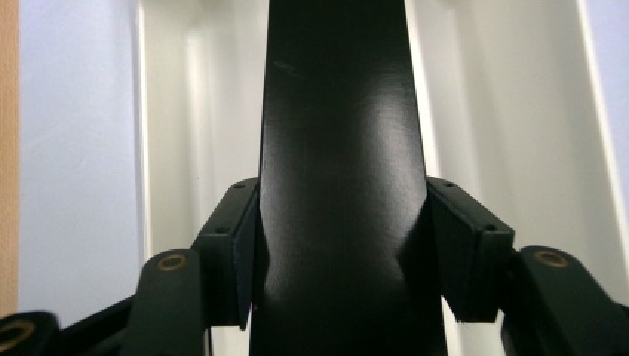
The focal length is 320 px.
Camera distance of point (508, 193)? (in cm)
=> about 19.0 centimeters
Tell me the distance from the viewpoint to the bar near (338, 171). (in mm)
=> about 89 millimeters
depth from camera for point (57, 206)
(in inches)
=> about 7.1 inches
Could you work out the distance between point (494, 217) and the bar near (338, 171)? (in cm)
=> about 3.9 centimeters
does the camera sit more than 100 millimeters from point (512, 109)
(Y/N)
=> Y
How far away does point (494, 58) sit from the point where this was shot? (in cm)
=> about 19.3 centimeters
